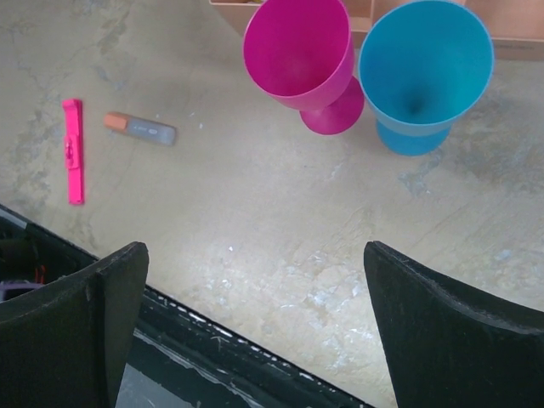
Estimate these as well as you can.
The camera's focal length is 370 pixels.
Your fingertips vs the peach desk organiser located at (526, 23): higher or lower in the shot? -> lower
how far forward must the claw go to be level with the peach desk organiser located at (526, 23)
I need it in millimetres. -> 284
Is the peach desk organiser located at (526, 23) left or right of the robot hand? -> right
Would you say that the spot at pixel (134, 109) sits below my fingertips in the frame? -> no
